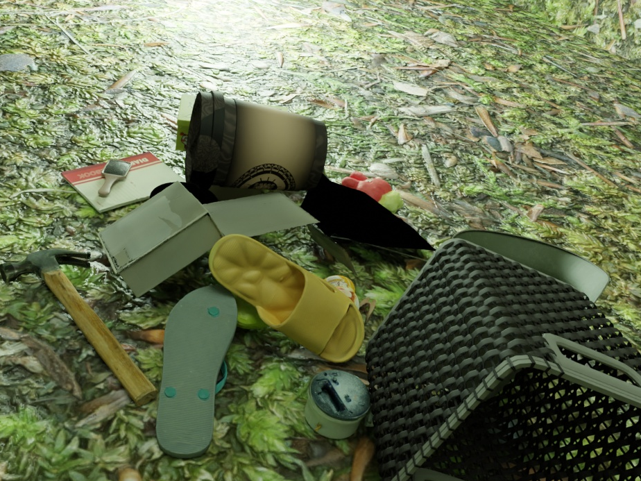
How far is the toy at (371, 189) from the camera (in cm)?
132.5
